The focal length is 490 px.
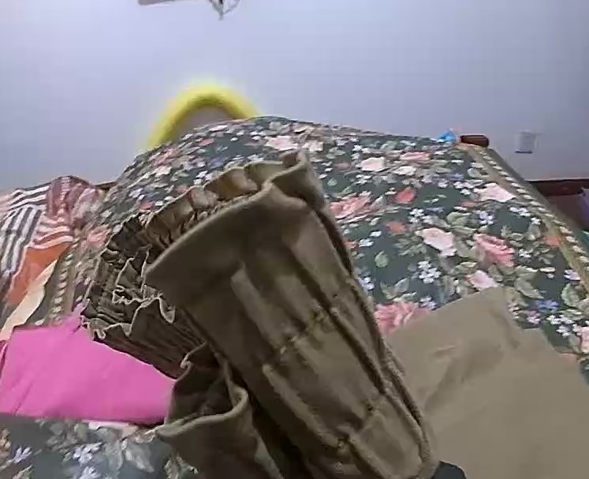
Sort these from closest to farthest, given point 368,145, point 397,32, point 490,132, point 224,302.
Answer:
point 224,302
point 368,145
point 397,32
point 490,132

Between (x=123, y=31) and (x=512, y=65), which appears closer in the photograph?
(x=123, y=31)

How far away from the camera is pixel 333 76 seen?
5.298 ft

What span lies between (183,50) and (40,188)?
71.1cm

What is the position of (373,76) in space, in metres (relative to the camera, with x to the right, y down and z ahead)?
(0.269, -0.584, 1.637)

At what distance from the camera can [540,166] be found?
6.324ft

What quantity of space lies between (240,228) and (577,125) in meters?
2.234

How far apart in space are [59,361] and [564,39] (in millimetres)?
2039

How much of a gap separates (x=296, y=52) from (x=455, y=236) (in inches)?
48.03

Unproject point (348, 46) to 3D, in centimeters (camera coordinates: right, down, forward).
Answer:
(17.3, -67.0, 157.1)

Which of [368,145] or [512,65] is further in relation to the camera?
[512,65]

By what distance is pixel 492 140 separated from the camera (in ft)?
6.011

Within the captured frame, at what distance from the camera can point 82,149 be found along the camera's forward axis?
1.567 metres

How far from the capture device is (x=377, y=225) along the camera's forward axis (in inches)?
20.89

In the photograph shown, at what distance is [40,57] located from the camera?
1.388 m

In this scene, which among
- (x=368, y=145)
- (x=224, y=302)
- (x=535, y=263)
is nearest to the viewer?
(x=224, y=302)

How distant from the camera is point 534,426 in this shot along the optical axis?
273 millimetres

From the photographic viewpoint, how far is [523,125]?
5.959 feet

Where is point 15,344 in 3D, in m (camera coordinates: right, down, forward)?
(-0.313, 0.106, 0.466)

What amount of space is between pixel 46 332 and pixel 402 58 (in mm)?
1515

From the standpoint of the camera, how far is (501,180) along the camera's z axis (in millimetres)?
673

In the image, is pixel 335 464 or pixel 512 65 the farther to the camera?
pixel 512 65

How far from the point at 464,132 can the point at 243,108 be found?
855 millimetres
